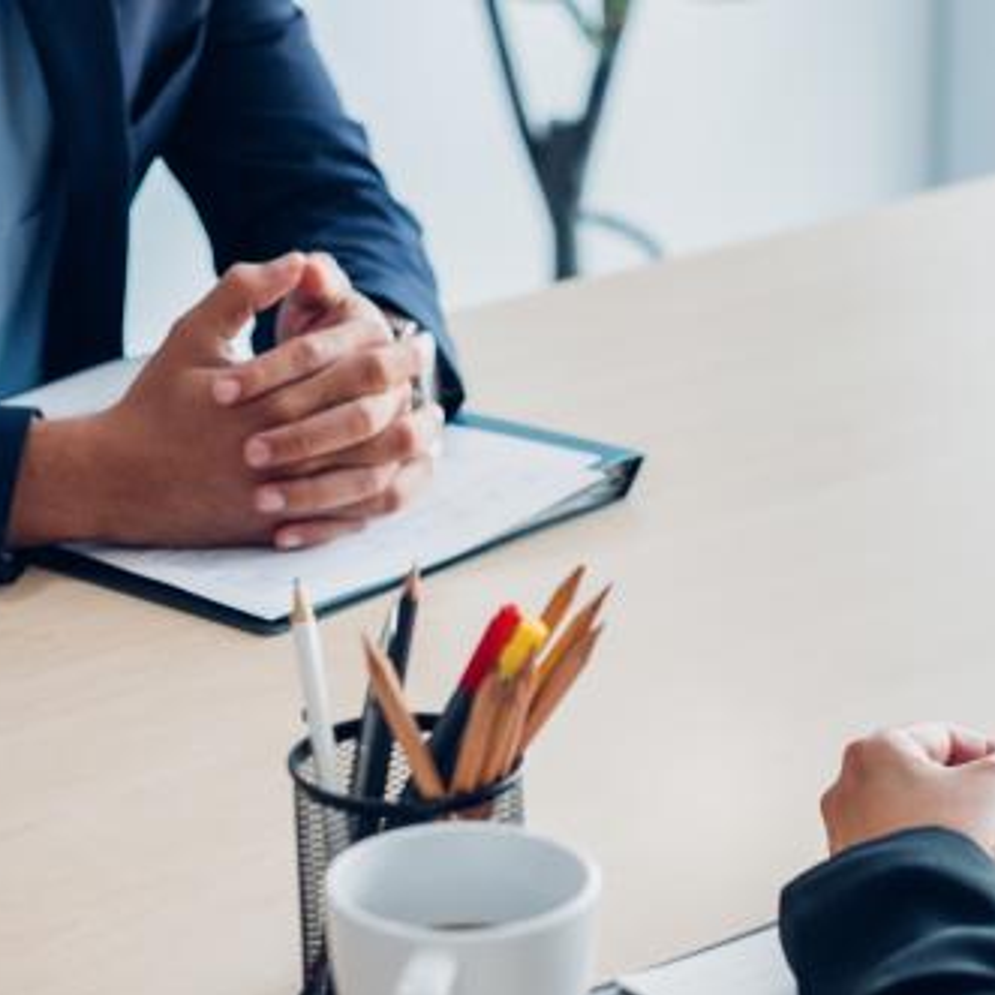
depth from camera for the red marker
I need it in feet. Leave out the unit.

4.5

Find the distance between the pencil near column 371, row 743 and the clipboard near column 217, row 611. I need it in feet. Leave out the unit.

1.4

Which of these is closer to the viewer: the pencil near column 371, row 743 or the clipboard near column 217, row 611?

pencil

